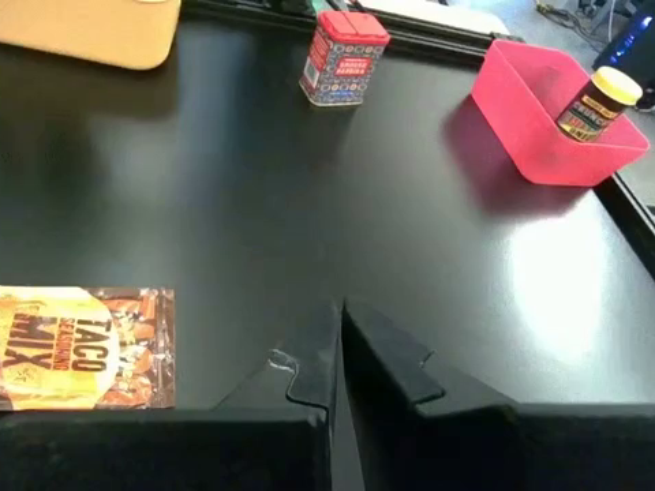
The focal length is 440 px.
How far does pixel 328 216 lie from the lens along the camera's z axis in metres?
0.381

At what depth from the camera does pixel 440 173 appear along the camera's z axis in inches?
18.30

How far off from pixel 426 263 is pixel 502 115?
0.830ft

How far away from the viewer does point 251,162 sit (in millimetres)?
393

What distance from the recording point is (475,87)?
0.571 metres

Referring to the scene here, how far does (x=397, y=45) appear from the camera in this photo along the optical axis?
60.4 cm

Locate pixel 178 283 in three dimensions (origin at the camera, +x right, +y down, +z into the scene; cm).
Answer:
(-10.3, 2.6, 30.1)

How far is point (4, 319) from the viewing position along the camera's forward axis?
0.775 feet

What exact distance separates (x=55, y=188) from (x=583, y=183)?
0.535 meters

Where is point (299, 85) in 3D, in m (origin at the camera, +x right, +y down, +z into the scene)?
(-0.031, -0.176, 0.486)

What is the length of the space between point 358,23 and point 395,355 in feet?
1.403

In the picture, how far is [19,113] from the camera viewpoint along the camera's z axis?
346 mm

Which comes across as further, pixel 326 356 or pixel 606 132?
pixel 606 132

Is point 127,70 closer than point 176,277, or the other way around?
point 176,277

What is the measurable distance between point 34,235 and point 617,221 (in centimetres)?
56.7

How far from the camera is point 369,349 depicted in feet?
0.260

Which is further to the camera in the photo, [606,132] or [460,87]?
[460,87]

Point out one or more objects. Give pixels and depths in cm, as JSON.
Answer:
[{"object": "orange packet", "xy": [49, 347], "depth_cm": 24.1}, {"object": "red tin", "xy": [345, 57], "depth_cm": 43.5}]
